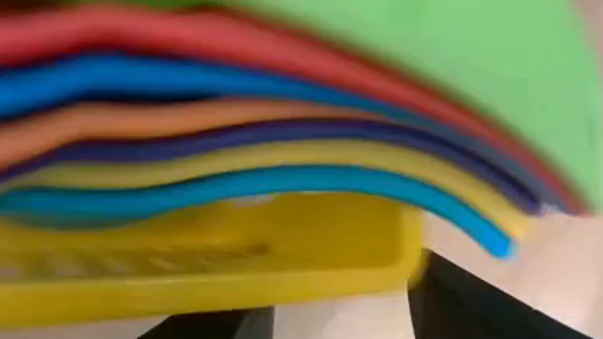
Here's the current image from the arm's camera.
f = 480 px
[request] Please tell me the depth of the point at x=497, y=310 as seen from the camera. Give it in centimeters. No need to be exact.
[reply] Approximately 7 cm
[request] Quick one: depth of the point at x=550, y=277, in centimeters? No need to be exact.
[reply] Approximately 21 cm
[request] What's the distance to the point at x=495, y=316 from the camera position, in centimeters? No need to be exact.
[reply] Approximately 7 cm
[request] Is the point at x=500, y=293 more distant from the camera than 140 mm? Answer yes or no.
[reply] No
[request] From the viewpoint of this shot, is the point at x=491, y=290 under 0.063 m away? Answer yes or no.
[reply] No
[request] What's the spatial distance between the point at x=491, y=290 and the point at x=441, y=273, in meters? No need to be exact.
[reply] Approximately 0.01 m
